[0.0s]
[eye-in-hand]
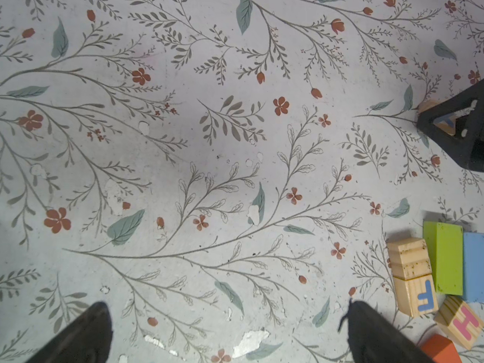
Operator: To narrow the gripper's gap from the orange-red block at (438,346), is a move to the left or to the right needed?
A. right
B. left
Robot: A
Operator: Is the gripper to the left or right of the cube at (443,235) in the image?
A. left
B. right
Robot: A
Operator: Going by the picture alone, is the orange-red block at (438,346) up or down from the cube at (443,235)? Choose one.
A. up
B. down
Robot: B
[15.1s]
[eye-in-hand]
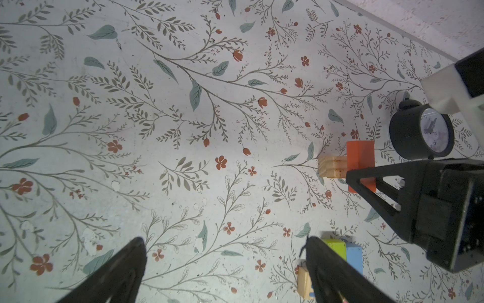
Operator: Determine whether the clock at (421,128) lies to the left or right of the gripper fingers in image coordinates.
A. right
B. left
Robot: A
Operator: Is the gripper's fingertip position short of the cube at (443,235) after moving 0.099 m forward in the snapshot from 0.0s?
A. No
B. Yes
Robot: B
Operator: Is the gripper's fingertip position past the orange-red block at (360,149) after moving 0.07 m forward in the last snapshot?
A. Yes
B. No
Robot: B
